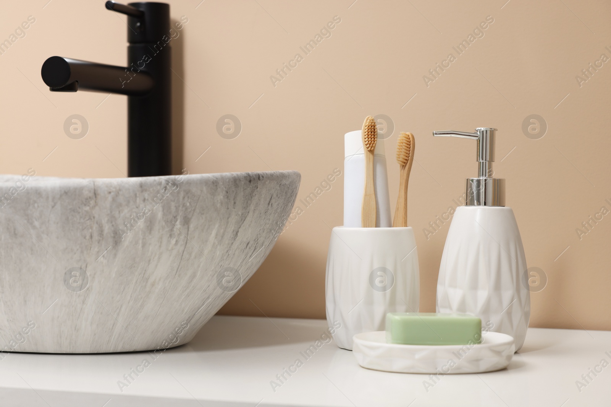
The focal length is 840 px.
i need the depth for the green soap bar
A rough figure will do. Use a full sentence.
Answer: The estimated depth of the green soap bar from the camera is 625 mm.
From this vantage point, how far off is the faucet spout? A rough figure will do. Use a full sentence.
Answer: The distance between the lens and the faucet spout is 733 mm.
Tell me how far into the scene the ceramic soap dish sits, measured from the camera. A rough figure will do. Use a full sentence.
Answer: The camera sees the ceramic soap dish at a depth of 616 mm.
I want to know how far the ceramic toothbrush holder is from the camera. A rough figure will do. Use a full sentence.
Answer: In this image, the depth of the ceramic toothbrush holder is roughly 694 mm.
Work out how far the spot at (205, 98) is from the camera's viewpoint. A rough figure will do. Use a full sentence.
Answer: The range from the camera to the spot at (205, 98) is 909 mm.
Depth estimate for the ceramic soap dispenser, please. A rough figure will do. Use a full sentence.
Answer: The camera is separated from the ceramic soap dispenser by 687 mm.
which of the spot at (89, 20) and the spot at (479, 217) does the camera see from farther away
Use a full sentence.
Answer: Between the spot at (89, 20) and the spot at (479, 217), the one lying at greater depth is the spot at (89, 20).
